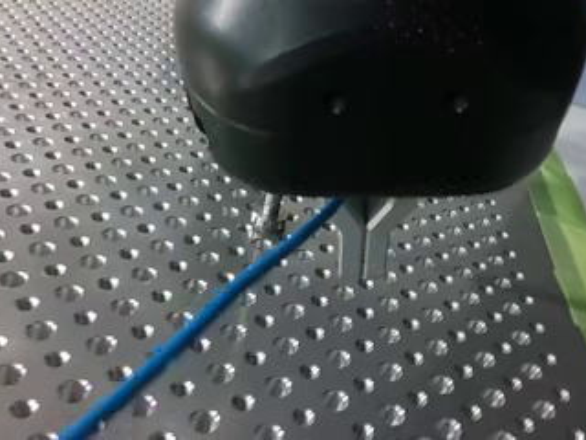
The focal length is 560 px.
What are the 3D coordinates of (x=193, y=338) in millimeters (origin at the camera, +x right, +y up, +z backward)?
(-35, -42, -198)

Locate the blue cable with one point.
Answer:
[202, 318]

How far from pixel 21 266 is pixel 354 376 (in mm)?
129

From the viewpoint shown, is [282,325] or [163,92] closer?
[282,325]

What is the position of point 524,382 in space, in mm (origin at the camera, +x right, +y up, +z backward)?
(92, -64, -215)

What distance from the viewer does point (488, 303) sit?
0.255 metres

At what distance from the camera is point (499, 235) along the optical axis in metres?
0.316

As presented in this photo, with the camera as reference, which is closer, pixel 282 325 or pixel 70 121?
pixel 282 325

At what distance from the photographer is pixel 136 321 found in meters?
0.199

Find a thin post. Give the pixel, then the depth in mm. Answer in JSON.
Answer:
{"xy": [266, 213], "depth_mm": 266}

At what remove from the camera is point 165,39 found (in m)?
0.477

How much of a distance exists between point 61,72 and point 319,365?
0.274 meters

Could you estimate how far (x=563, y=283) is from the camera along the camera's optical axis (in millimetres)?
285

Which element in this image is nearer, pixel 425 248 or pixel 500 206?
pixel 425 248

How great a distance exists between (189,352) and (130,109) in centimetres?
20.2

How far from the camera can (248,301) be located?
0.725ft

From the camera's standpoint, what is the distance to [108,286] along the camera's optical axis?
215 mm

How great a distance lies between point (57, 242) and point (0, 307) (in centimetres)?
4.0

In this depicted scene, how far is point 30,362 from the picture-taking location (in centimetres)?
17.6
